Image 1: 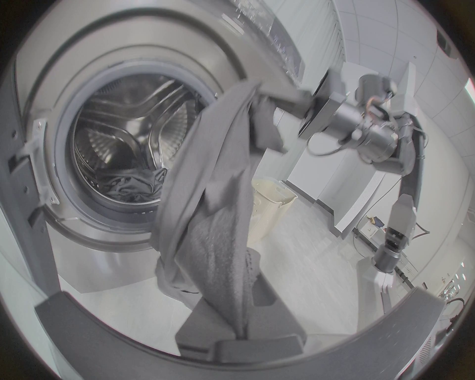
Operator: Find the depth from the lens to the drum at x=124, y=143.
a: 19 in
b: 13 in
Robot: b: 13 in
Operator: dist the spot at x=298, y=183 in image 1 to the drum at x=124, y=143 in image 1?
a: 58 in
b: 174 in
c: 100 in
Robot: c: 100 in
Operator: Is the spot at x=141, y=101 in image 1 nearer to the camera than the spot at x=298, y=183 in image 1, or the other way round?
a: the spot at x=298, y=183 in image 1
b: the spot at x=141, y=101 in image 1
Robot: b: the spot at x=141, y=101 in image 1
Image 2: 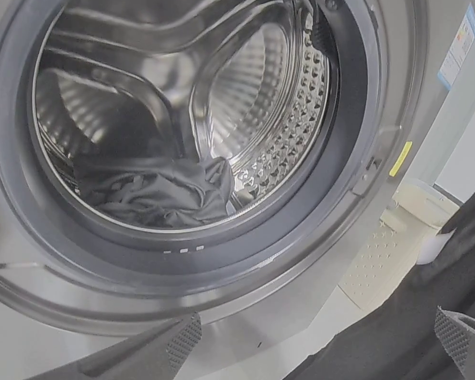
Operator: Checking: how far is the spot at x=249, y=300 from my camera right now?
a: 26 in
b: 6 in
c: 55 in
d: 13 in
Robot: d: 13 in
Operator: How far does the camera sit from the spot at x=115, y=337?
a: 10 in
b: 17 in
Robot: a: 10 in
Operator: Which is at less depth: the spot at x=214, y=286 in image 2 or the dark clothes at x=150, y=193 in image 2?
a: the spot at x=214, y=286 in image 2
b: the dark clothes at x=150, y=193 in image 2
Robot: a: the spot at x=214, y=286 in image 2
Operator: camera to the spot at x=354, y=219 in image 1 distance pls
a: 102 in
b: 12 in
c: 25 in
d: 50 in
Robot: d: 50 in
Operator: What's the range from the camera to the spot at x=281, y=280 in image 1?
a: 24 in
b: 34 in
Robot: a: 24 in
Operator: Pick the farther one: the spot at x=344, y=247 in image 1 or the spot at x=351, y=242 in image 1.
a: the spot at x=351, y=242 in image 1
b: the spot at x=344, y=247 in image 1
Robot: a: the spot at x=351, y=242 in image 1
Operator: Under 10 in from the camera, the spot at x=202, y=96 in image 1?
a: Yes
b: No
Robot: a: Yes
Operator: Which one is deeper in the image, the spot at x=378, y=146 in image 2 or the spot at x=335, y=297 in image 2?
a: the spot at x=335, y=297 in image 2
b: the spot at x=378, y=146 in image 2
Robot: a: the spot at x=335, y=297 in image 2
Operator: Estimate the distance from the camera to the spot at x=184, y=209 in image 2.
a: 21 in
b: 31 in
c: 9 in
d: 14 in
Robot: d: 14 in
